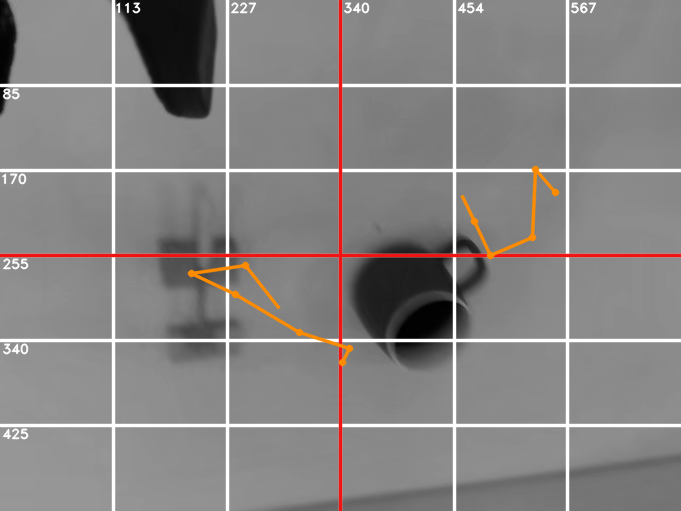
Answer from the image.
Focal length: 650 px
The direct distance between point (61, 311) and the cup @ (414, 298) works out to 291 millimeters.
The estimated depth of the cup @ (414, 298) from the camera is 518 millimeters.
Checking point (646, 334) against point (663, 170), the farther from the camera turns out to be point (646, 334).
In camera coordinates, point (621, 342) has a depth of 714 millimeters.
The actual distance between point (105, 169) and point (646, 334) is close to 579 millimeters.
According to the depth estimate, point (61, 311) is 538 millimeters from the camera.
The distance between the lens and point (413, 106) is 530 millimeters.
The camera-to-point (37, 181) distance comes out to 485 millimeters.
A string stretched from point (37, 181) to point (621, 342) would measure 597 millimeters.
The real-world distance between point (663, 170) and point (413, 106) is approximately 265 millimeters.
